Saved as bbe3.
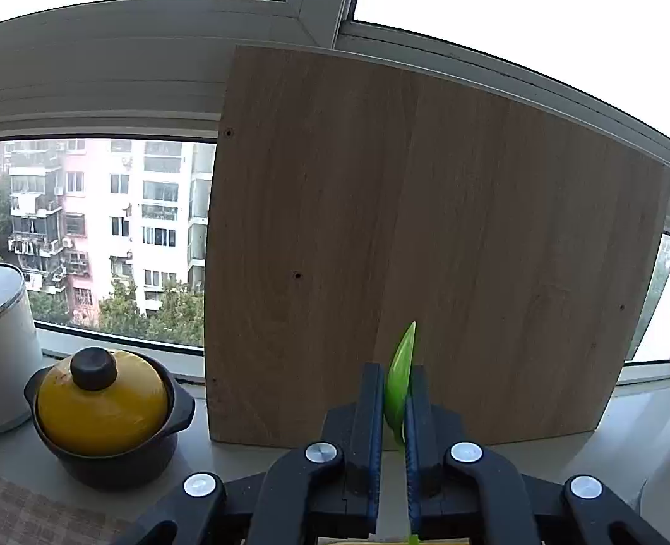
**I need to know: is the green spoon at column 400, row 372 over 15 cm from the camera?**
no

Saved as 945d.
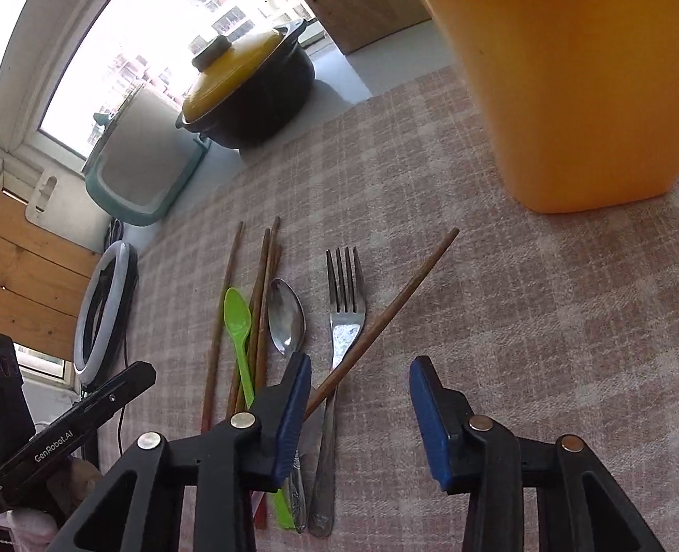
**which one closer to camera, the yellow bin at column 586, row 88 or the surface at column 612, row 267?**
yellow bin at column 586, row 88

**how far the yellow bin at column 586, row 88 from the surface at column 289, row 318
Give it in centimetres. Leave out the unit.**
20.0

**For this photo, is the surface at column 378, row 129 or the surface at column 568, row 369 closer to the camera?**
surface at column 568, row 369

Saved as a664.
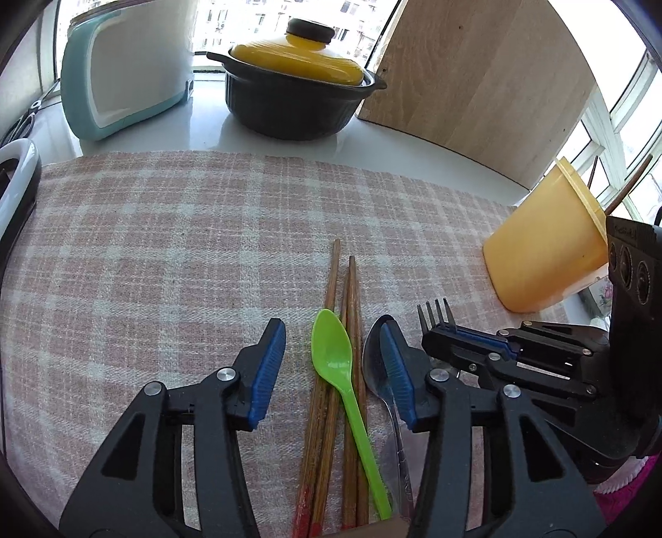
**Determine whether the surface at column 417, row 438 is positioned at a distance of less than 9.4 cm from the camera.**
no

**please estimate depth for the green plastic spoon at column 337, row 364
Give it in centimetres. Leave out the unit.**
12.9

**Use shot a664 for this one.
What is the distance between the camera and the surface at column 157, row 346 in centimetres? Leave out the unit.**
10.8

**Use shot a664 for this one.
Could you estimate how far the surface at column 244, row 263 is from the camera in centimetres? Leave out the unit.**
15.2

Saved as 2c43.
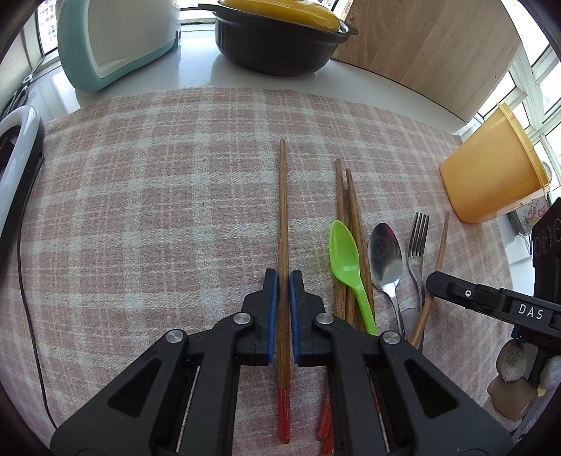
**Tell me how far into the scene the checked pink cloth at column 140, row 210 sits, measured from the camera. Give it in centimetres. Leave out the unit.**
11.7

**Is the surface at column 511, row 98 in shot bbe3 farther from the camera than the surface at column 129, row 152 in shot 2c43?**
yes

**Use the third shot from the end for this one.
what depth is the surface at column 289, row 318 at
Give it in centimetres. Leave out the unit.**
20.7

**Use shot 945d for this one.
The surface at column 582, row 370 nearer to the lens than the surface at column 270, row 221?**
yes

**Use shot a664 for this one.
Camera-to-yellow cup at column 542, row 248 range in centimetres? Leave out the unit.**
16.7

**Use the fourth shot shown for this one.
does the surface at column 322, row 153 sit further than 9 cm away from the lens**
yes

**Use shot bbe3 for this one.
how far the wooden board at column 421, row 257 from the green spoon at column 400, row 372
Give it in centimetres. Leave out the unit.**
26.6

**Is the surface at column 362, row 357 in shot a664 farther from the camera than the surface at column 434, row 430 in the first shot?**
yes

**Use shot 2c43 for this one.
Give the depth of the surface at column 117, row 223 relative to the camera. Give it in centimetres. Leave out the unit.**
11.0

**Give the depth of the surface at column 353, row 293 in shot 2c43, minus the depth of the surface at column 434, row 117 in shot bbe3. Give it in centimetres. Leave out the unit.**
-20.0

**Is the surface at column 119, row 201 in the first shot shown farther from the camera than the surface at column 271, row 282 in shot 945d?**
yes

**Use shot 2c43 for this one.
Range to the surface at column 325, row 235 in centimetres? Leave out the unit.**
14.7

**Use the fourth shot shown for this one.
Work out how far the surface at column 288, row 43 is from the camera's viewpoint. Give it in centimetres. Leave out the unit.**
15.8

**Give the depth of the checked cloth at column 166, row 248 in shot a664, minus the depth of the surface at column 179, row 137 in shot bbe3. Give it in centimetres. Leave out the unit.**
-25.9

